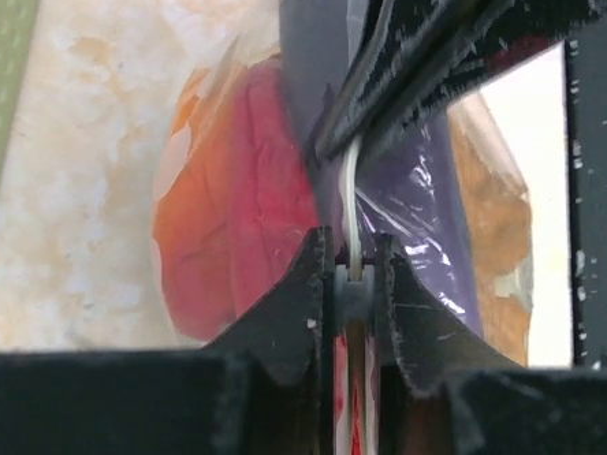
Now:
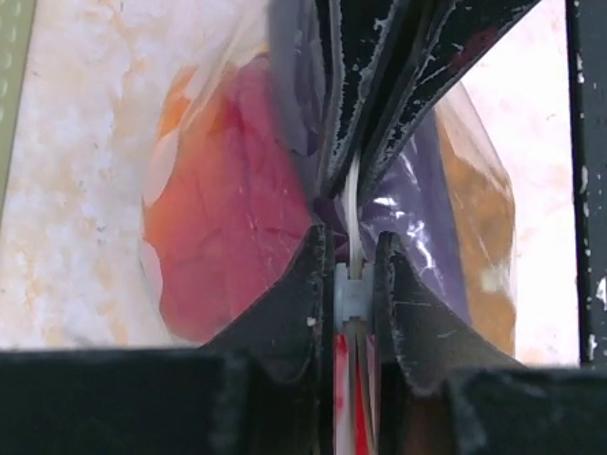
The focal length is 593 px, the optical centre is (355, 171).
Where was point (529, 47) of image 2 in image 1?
[530, 131]
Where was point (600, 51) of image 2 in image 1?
[596, 137]
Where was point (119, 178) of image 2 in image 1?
[110, 251]
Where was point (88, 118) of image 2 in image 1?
[78, 185]
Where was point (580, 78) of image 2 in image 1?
[577, 164]
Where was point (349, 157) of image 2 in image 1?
moved
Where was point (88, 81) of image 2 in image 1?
[80, 145]
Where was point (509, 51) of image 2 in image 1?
[510, 134]
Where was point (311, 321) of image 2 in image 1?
on the gripper
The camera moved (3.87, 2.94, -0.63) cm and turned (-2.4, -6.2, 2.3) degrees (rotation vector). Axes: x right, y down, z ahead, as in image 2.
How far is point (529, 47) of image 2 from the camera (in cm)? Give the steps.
In image 1: (530, 131)
Lens distortion: small
Corrected for the turn = (530, 131) rotated by (2.4, 6.2, -2.3) degrees = (601, 95)
Parallax in x = 601 - 529 = 72 px
Pixels from centre = 601 - 355 = 246 px
Depth = (focal length * move right - pixels from centre * move ahead) / parallax = (593 * 3.87 - 246 * (-0.63)) / 72 = (2294.91 - (-154.98)) / 72 = 2449.89 / 72 = 34.0 cm
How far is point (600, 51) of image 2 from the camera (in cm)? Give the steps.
In image 1: (596, 137)
Lens distortion: small
Corrected for the turn = (596, 137) rotated by (2.4, 6.2, -2.3) degrees = (673, 98)
Parallax in x = 673 - 600 = 73 px
Pixels from centre = 673 - 355 = 318 px
Depth = (focal length * move right - pixels from centre * move ahead) / parallax = (593 * 3.87 - 318 * (-0.63)) / 73 = (2294.91 - (-200.34)) / 73 = 2495.25 / 73 = 34.2 cm
